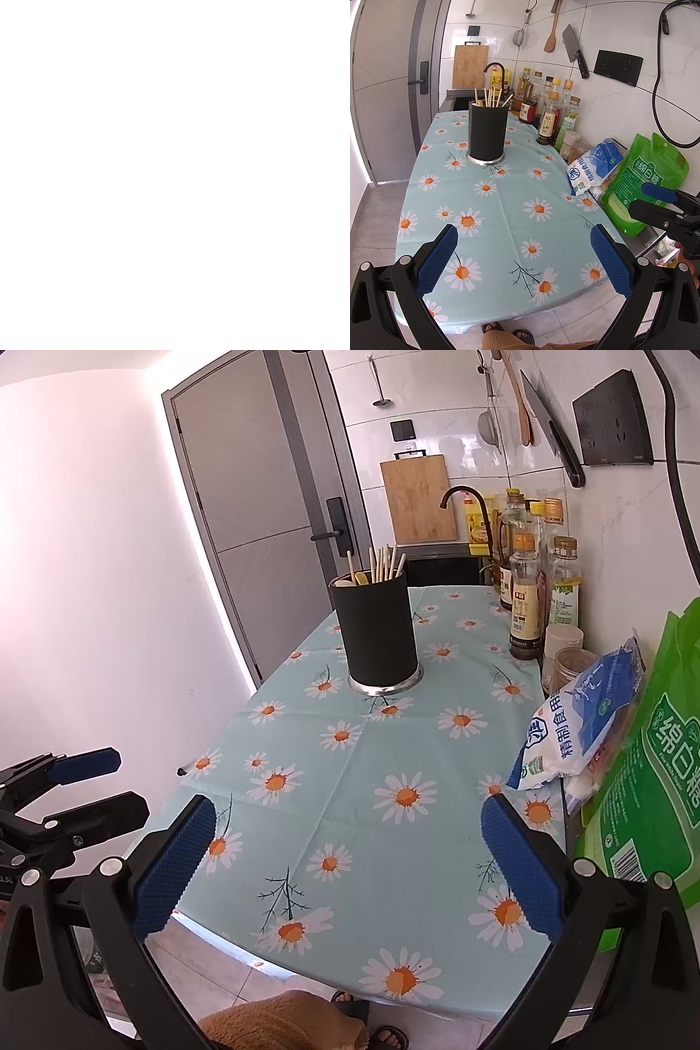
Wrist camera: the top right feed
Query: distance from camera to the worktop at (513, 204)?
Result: 14.2 in
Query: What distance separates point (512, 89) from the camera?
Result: 48.0 in
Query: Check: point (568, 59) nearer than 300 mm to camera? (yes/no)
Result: no
